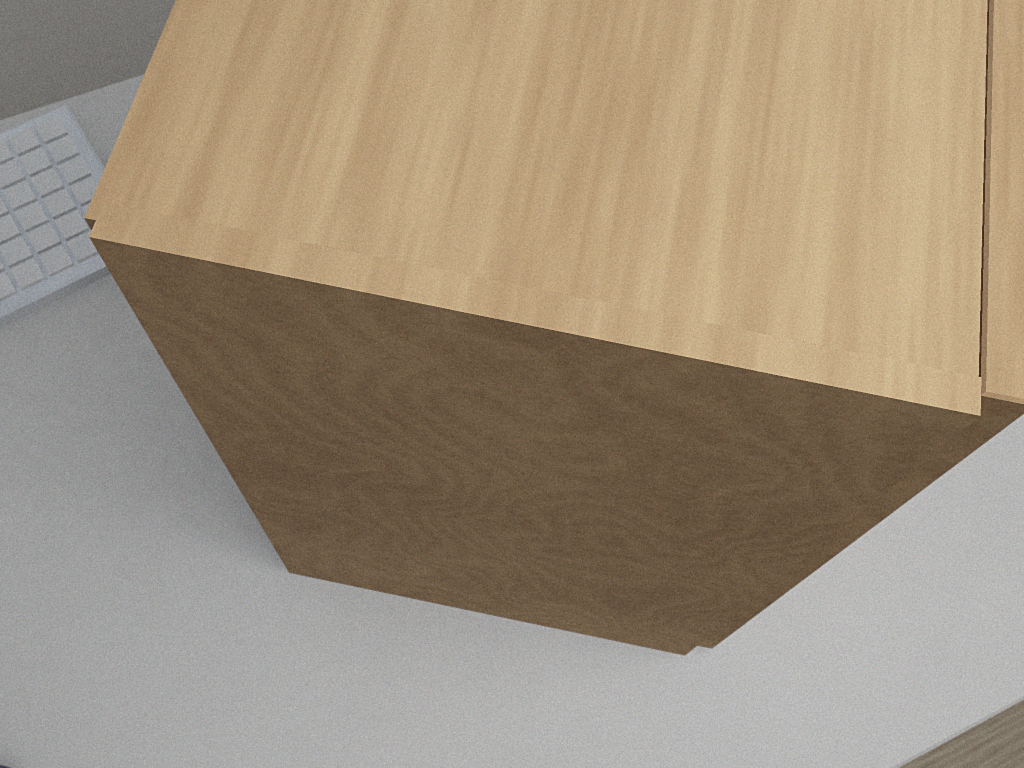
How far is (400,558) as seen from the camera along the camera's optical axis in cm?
54.1

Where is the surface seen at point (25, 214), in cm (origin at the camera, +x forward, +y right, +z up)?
(69.4, -31.5, 11.0)

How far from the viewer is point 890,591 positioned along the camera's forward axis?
643mm

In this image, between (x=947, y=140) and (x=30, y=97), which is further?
(x=30, y=97)

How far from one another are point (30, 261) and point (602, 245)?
0.51 m

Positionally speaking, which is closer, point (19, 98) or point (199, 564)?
point (199, 564)

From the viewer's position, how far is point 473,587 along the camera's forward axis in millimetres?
568

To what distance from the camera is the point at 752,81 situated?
31.4cm

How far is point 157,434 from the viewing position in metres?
0.66

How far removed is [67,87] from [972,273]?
2.615ft

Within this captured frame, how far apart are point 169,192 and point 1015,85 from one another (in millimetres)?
246

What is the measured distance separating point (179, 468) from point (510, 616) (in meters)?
0.22

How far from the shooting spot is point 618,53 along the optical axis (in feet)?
1.03

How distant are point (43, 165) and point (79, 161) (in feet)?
0.08

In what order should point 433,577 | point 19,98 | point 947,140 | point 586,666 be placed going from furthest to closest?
point 19,98
point 586,666
point 433,577
point 947,140

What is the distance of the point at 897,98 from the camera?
314 mm

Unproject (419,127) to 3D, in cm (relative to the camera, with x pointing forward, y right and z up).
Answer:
(30.1, -2.6, 7.2)

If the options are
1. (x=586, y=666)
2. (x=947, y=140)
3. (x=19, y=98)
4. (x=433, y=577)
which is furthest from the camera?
(x=19, y=98)

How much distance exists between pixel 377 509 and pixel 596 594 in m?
0.13

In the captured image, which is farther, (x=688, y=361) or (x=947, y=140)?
(x=947, y=140)

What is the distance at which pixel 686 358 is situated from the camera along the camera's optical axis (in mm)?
277

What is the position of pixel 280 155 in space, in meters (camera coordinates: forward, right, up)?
(0.295, -0.064, 0.063)

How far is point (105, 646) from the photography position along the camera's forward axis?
607 millimetres
